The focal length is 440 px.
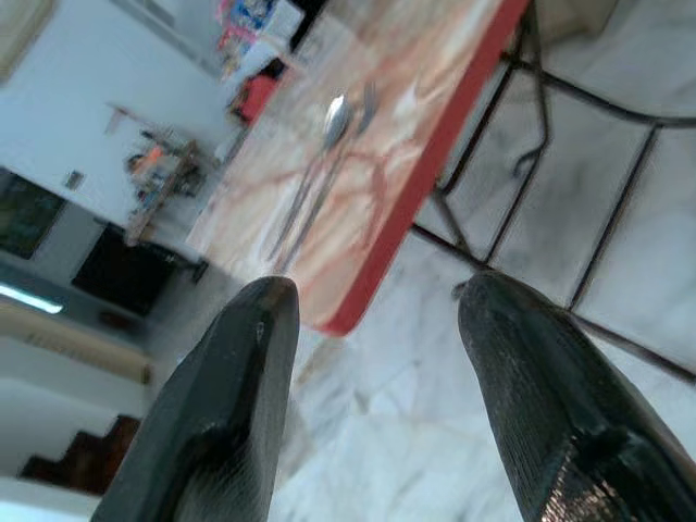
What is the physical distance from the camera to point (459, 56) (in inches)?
12.85

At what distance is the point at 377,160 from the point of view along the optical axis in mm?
350

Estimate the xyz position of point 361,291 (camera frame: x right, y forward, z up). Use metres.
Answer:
(0.006, 0.312, -0.021)

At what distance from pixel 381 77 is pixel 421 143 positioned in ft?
0.506

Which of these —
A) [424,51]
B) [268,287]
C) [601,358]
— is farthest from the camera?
[424,51]

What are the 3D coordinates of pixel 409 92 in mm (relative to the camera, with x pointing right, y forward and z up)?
(47, 362, 138)

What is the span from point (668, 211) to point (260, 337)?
106.8cm

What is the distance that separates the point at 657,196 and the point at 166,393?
1114mm

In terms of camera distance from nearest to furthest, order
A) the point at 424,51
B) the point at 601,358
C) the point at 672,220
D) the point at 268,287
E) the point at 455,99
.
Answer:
the point at 601,358 < the point at 268,287 < the point at 455,99 < the point at 424,51 < the point at 672,220

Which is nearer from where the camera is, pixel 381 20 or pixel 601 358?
pixel 601 358

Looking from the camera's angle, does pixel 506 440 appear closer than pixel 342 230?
Yes

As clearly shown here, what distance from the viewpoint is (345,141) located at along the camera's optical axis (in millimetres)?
416

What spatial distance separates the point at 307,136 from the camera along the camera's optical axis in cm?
51.0

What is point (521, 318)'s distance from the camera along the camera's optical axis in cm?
7.5

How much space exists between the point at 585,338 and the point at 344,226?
28.3 centimetres

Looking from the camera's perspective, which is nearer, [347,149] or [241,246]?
[347,149]

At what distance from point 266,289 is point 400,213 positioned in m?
0.232

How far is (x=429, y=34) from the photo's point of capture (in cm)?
39.3

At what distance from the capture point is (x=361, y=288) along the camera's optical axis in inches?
12.25

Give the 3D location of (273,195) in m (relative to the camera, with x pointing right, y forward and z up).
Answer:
(-0.089, 0.503, 0.076)

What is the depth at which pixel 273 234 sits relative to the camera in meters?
0.440

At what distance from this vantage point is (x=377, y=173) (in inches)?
13.40

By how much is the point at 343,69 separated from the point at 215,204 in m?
0.328
